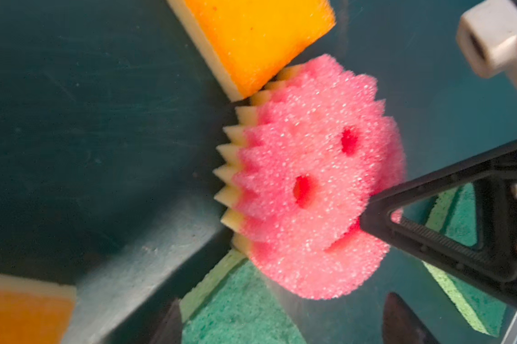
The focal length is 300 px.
Query: The pink sponge at [313, 152] width? Answer in a sentence.
Result: It measures about 82 mm.
Query: Could you figure out which of the pink sponge at [313, 152] and the green sponge at [489, 311] is farther away? Answer in a sentence.
Result: The green sponge, it's more distant.
